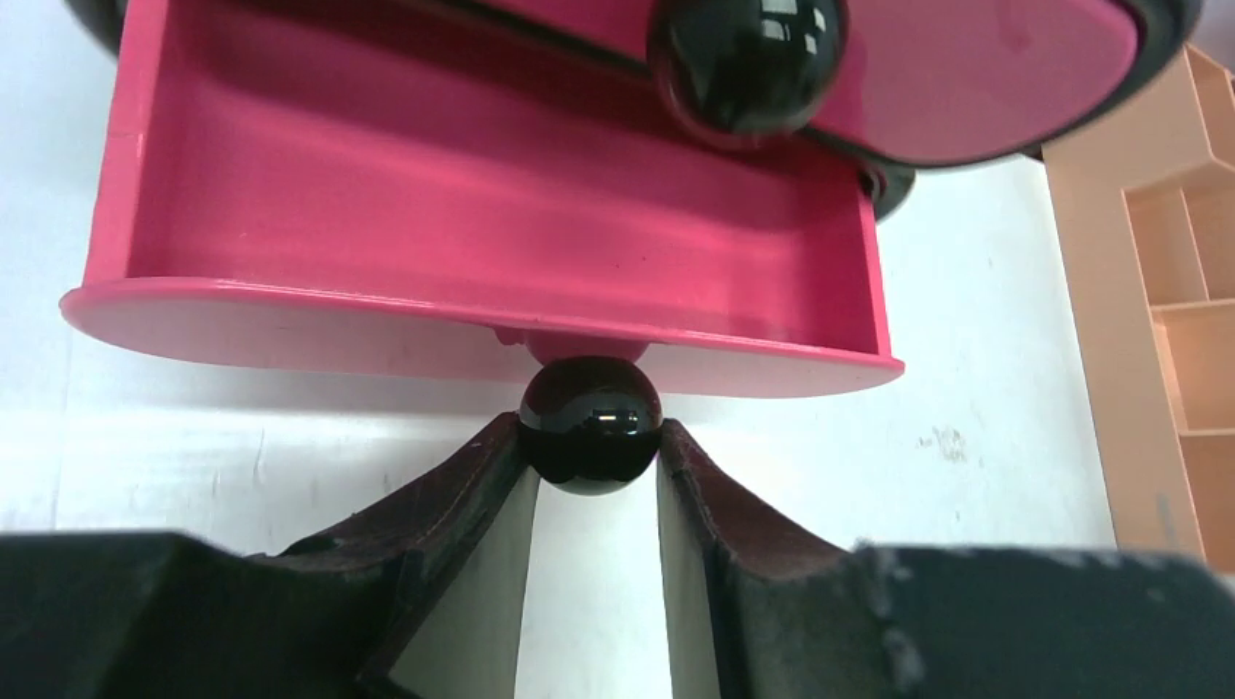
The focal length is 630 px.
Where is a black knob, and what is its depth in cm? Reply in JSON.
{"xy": [589, 411], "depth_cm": 13.1}
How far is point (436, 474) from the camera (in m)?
0.103
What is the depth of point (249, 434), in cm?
18.6
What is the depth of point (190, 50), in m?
0.127
